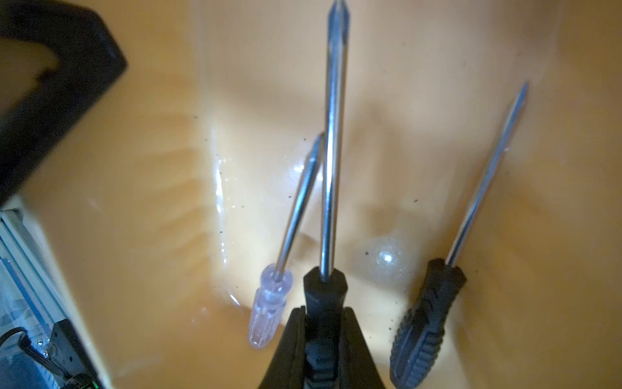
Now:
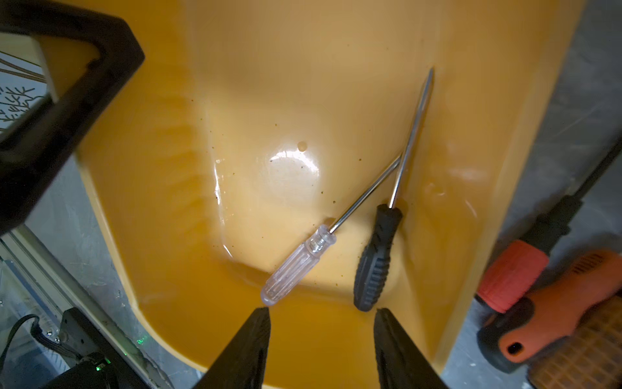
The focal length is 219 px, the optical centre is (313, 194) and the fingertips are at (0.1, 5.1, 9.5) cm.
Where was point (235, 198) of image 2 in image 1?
[243, 232]
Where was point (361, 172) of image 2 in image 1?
[408, 212]
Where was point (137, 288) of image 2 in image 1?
[108, 358]
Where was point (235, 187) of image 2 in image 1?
[245, 218]
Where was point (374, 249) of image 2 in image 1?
[423, 319]
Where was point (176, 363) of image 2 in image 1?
out of view
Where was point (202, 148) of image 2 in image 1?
[206, 174]
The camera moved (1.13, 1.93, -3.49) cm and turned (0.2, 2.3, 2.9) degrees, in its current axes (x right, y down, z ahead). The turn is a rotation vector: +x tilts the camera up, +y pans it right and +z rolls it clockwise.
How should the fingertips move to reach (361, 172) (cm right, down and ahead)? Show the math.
Same point in image 1: (408, 212)
Lens distortion: small
Without the rotation = (408, 212) rotated by (-0.2, -2.3, -2.9) degrees = (399, 208)
Shift in x = 399 - 361 = 38 px
Pixels from centre = 399 - 313 = 86 px
Depth = (focal length * move right - pixels from centre * move ahead) / shift = (219 * 1.13 - 86 * (-3.49)) / 38 = (247.47 - (-300.14)) / 38 = 547.61 / 38 = 14.4 cm
Right of the camera = (x - centre x) * depth / focal length = (361 - 313) * 14.4 / 219 = 3.2 cm
Down from the camera = (y - centre y) * depth / focal length = (172 - 194) * 14.4 / 219 = -1.4 cm
Offset = (right, down, depth) - fingertips = (3.2, -1.4, 14.4) - (0.1, 5.1, 9.5) = (3.1, -6.5, 4.9) cm
Would closing now pinch that exact spot? no
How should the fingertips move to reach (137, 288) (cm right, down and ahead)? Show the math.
Same point in image 1: (108, 358)
Lens distortion: small
Without the rotation = (108, 358) rotated by (-0.2, -2.3, -2.9) degrees = (99, 376)
Shift in y = 376 - 288 = 88 px
Pixels from centre = 376 - 194 = 182 px
Depth = (focal length * move down - pixels from centre * move ahead) / shift = (219 * 1.93 - 182 * (-3.49)) / 88 = (422.67 - (-635.18)) / 88 = 1057.85 / 88 = 12.0 cm
Right of the camera ≈ -9.8 cm
Down from the camera ≈ 4.8 cm
Offset = (right, down, depth) - fingertips = (-9.8, 4.8, 12.0) - (0.1, 5.1, 9.5) = (-9.9, -0.3, 2.5) cm
Would closing now pinch that exact spot? no
